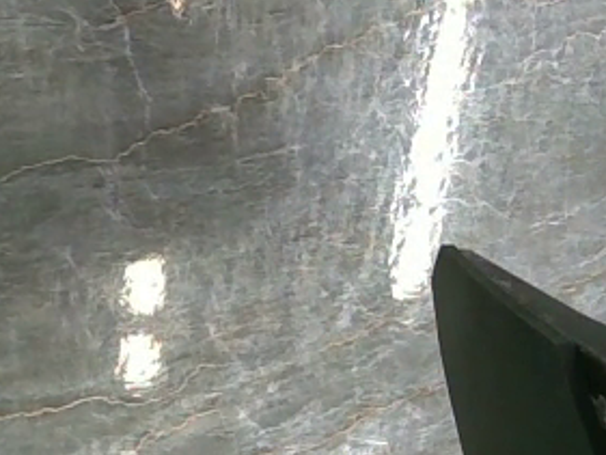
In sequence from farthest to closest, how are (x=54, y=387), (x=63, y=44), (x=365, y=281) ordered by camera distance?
(x=365, y=281) > (x=54, y=387) > (x=63, y=44)

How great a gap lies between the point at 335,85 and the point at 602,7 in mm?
64

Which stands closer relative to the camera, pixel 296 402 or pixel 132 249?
pixel 132 249

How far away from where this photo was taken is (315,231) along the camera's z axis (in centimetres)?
17.6

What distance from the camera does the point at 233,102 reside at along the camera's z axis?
15.8 centimetres

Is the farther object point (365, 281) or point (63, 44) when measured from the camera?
point (365, 281)

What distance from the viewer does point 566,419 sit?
0.10 metres

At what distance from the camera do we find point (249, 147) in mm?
162

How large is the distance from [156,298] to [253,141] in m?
0.04

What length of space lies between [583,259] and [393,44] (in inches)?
3.06

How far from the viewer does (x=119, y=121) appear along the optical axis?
15.0 centimetres

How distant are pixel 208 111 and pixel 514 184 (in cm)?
7.5

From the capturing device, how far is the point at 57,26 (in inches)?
5.46

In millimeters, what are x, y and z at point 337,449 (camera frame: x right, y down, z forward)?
(7, 51, 200)

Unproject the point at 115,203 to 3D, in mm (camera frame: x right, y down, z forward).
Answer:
(-35, -4, 155)

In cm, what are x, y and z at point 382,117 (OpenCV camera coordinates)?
(1.6, -2.2, 17.2)

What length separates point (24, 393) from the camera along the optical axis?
16.2cm

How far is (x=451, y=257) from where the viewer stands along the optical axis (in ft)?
0.47

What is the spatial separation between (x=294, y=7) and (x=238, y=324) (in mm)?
65

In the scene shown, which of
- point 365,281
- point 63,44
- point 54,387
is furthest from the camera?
point 365,281

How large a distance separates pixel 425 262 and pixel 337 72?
0.05 m

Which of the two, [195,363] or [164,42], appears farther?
[195,363]

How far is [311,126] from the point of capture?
167 millimetres
